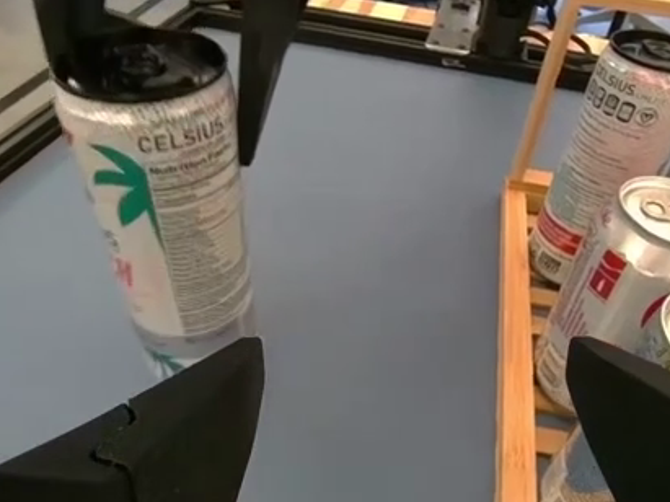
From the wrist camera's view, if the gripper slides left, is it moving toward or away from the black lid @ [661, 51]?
Away from
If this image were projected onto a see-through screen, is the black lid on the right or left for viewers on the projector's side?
Right
